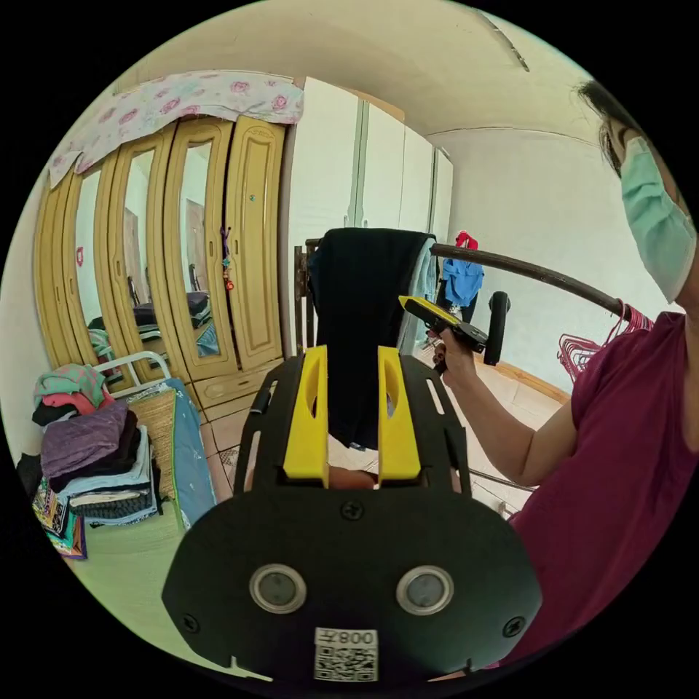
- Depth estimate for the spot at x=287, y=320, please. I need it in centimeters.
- 205 centimeters
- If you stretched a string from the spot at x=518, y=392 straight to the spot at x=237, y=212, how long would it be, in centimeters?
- 476 centimeters
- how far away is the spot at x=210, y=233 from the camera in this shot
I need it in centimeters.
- 127 centimeters
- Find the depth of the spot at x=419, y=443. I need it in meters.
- 0.07 meters
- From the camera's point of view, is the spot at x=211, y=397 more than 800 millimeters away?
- yes
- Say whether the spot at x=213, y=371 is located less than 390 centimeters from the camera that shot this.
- yes
